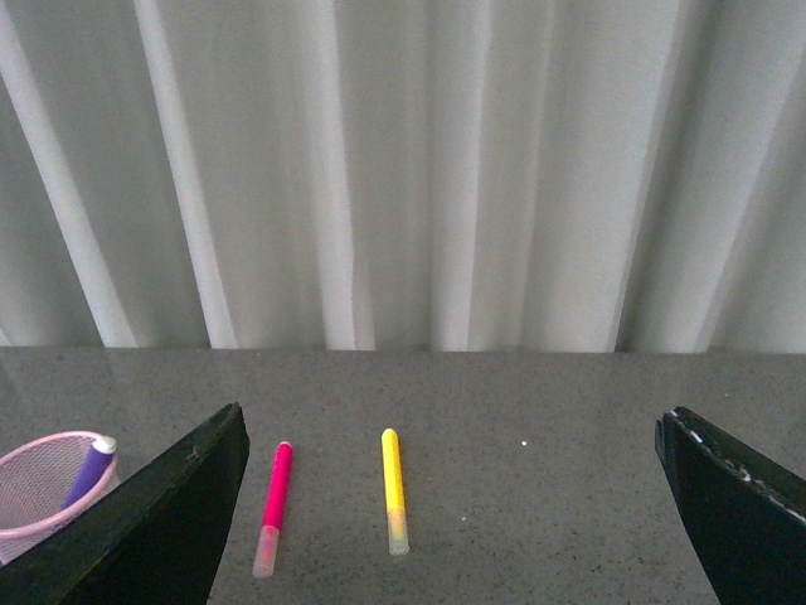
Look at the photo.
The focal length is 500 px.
Q: Is the pink cup located at [48, 485] to your left, gripper-wise?
(1) Yes
(2) No
A: (1) Yes
Q: Is the pink pen located at [273, 506] to your left, gripper-wise?
(1) No
(2) Yes
A: (2) Yes
Q: In the robot's wrist image, does the tool tip move up or down to aim at the pink pen located at [273, 506]?
(1) down
(2) up
A: (1) down
Q: How much more must the gripper move forward for its fingers to be level with the pink pen located at [273, 506]?
(1) 21 centimeters
(2) 14 centimeters
(3) 32 centimeters
A: (1) 21 centimeters
Q: Estimate how much forward motion is left before the fingertips come level with the pink cup located at [48, 485].
(1) 38 centimeters
(2) 19 centimeters
(3) 27 centimeters
(4) 14 centimeters
A: (2) 19 centimeters
